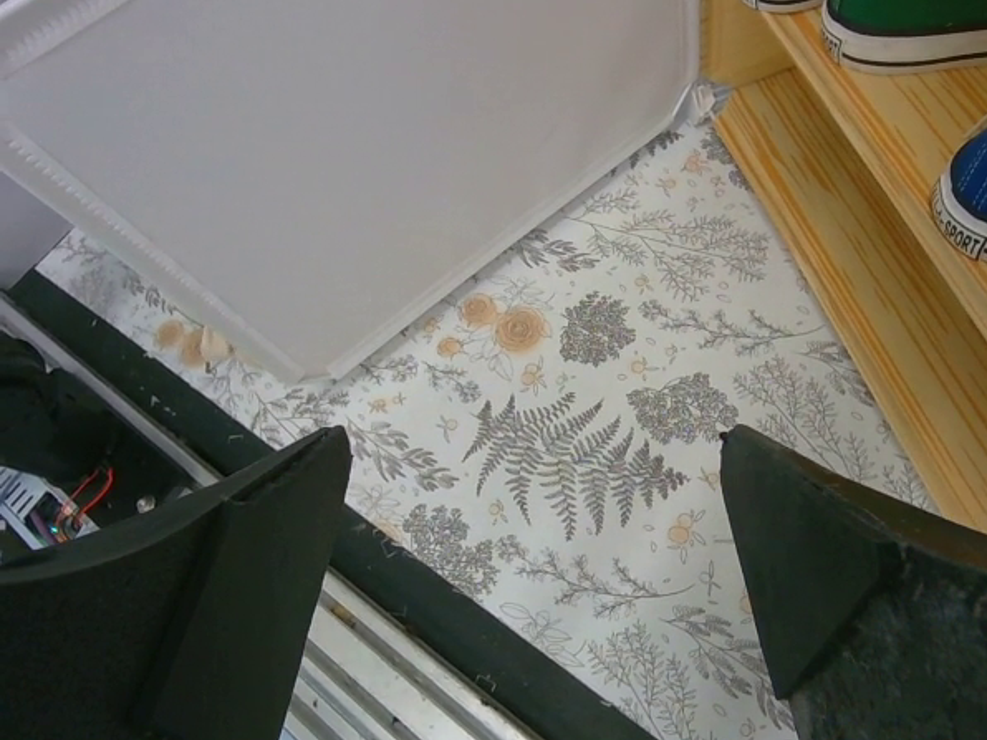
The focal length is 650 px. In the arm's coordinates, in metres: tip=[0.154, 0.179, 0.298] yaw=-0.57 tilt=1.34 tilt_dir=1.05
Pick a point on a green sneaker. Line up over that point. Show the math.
Green sneaker: at (900, 14)
Going straight down, the gripper lands at: (641, 594)
Offset right in the picture ≈ 0.164 m
Offset up in the picture ≈ 0.250 m
Picture right, in the arm's axes = (cos(yaw), sin(yaw)) = (cos(-0.57), sin(-0.57)) = (0.842, -0.540)
Picture up, in the arm's axes = (-sin(yaw), cos(yaw)) = (0.540, 0.842)
Move = offset right · picture right + offset up · picture up = 0.164 · (0.842, -0.540) + 0.250 · (0.540, 0.842) = (0.273, 0.122) m
Goal = tip + move = (0.154, 0.179) + (0.273, 0.122) = (0.427, 0.301) m
Length of the move = √(0.273² + 0.122²) = 0.299 m
Lined up to begin with (within 0.02 m)? 0.299 ≥ 0.02, so no
